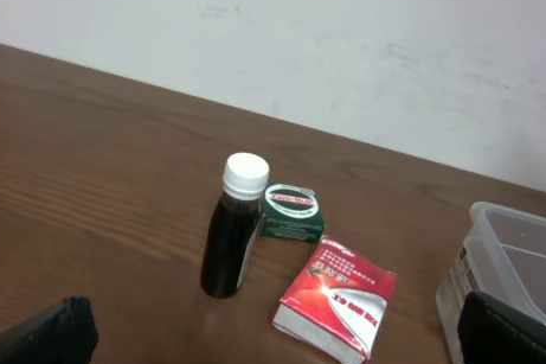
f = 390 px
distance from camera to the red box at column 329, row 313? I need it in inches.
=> 10.6 in.
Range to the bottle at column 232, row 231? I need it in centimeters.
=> 26.7 cm.
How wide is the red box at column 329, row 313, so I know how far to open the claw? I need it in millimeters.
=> 66 mm.
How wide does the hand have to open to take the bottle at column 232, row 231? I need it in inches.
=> 1.3 in.
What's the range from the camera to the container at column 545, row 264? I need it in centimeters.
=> 32.7 cm.
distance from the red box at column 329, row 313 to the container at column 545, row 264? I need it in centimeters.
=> 20.4 cm.
